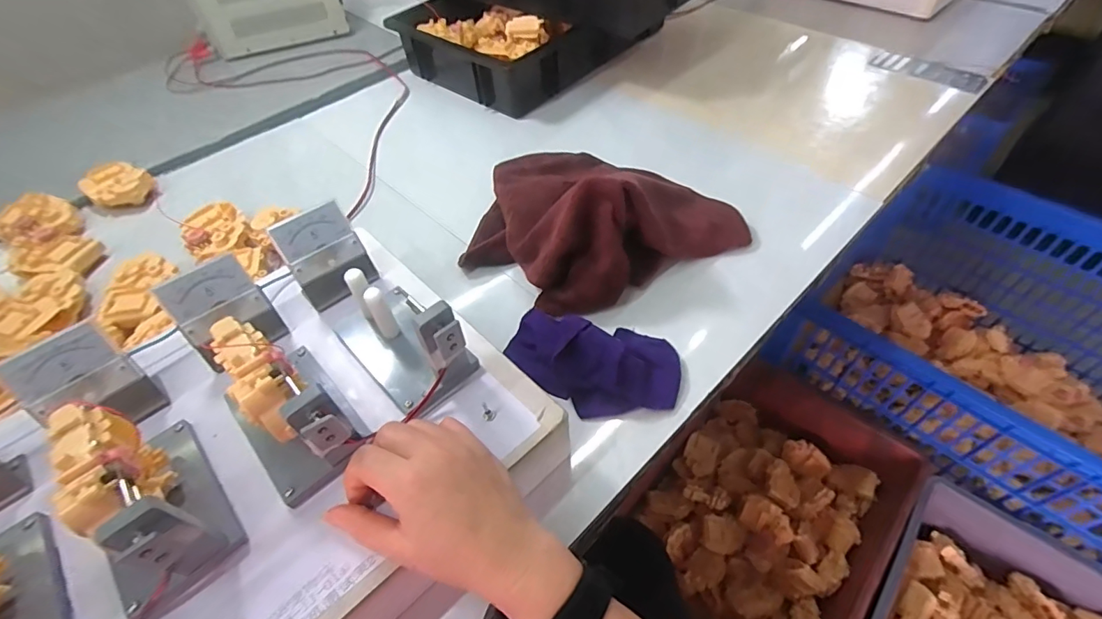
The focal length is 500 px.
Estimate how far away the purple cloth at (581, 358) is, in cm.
45.9
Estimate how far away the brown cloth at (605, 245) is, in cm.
55.9
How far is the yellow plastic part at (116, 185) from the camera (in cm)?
66.8
